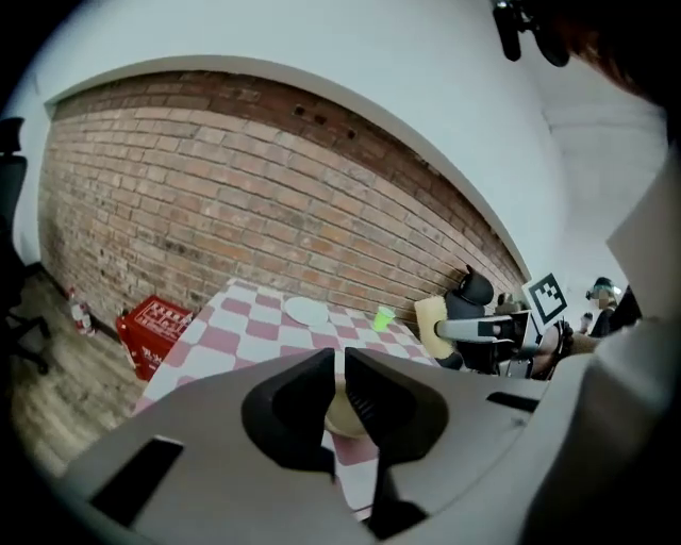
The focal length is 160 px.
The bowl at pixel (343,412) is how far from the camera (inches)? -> 9.4
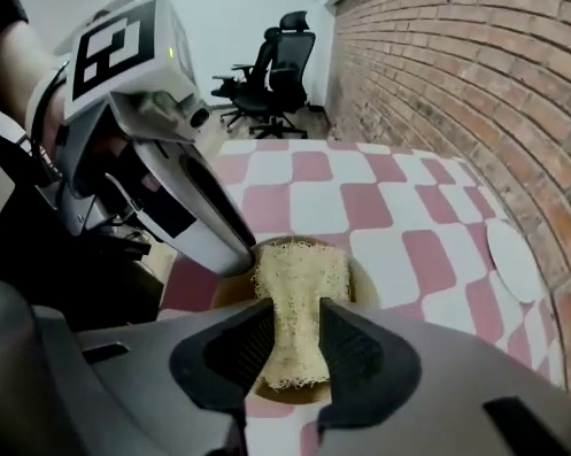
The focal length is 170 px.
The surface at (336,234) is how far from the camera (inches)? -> 8.0
